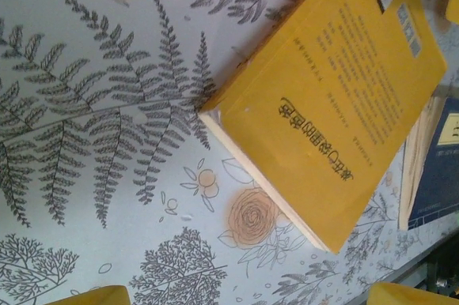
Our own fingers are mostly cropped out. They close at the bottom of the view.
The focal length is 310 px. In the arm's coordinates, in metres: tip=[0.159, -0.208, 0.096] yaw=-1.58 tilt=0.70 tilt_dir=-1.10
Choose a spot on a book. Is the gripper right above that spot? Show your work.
Book: at (316, 115)
Where the gripper would land: (151, 233)
Gap right in the image ≈ 0.104 m
Gap up in the image ≈ 0.062 m
Image right, in the arm's axes = (cos(yaw), sin(yaw)) = (cos(-1.58), sin(-1.58)) = (-0.009, -1.000)
Image up, in the arm's axes = (-sin(yaw), cos(yaw)) = (1.000, -0.009)
Move = gap right × image right + gap up × image up = 0.104 × (-0.009, -1.000) + 0.062 × (1.000, -0.009) = (0.061, -0.105) m
New position = tip + move = (0.159, -0.208) + (0.061, -0.105) = (0.220, -0.313) m
Length of the move = √(0.061² + (-0.105)²) = 0.121 m
Lined up (within 0.02 m)? 0.121 ≥ 0.02, so no
